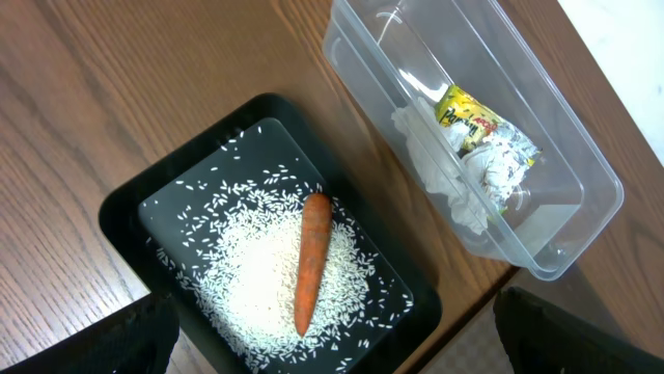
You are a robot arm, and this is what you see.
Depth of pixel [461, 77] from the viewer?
~37.3 centimetres
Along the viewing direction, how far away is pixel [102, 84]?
~30.5 centimetres
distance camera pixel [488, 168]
~34.7 centimetres
